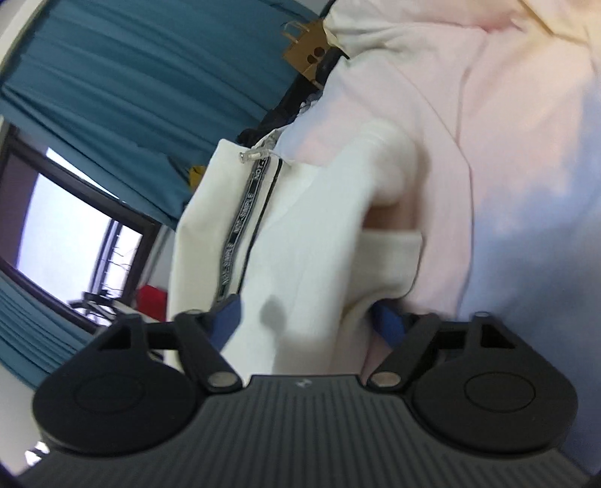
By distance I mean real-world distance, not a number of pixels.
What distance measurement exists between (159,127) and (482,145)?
150.8cm

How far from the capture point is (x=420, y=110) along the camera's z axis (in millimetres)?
184

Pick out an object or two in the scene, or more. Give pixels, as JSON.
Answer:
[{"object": "black lettered tape", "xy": [244, 222]}]

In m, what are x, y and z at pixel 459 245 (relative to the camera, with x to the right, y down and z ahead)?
(0.077, 0.004, 0.127)

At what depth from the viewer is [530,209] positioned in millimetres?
98

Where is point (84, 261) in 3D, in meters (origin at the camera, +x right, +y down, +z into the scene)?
(-1.505, 0.166, 1.449)

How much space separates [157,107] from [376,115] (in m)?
1.433

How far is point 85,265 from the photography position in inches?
57.33

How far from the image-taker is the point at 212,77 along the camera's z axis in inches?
49.58

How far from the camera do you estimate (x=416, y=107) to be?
0.618 feet

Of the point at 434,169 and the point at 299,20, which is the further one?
the point at 299,20

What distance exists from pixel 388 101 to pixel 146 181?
1.356 meters

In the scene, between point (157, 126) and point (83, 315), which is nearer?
point (157, 126)

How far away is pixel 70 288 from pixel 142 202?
1038 millimetres

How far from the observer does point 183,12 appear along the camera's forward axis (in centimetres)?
109.4

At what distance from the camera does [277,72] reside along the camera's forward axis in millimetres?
1356

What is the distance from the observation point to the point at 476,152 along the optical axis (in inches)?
5.34

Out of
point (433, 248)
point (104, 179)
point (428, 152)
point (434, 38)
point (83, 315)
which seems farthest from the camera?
point (83, 315)
